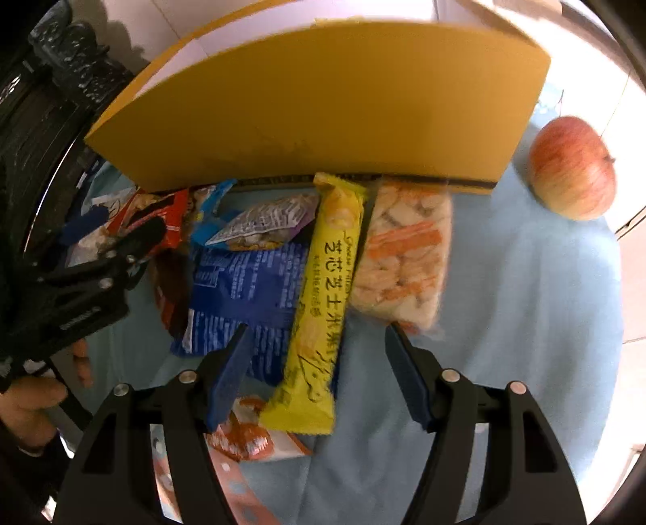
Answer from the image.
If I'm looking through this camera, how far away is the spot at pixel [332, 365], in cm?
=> approximately 11.2cm
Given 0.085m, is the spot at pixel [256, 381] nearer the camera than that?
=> no
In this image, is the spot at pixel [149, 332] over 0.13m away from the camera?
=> yes
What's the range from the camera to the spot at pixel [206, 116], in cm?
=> approximately 11.5cm
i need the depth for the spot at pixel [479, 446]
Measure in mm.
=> approximately 99mm
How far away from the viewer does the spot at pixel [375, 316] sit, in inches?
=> approximately 4.8in
